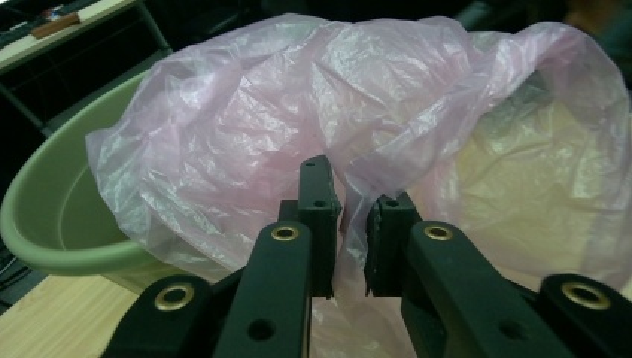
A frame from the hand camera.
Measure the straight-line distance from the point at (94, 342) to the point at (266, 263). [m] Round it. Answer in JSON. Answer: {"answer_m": 0.4}
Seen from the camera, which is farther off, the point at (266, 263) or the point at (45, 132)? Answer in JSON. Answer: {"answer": "point at (45, 132)"}
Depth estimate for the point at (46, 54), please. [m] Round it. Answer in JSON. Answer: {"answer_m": 1.6}
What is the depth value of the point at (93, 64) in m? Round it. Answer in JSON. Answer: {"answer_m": 1.7}
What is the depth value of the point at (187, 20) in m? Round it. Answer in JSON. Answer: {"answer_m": 2.0}
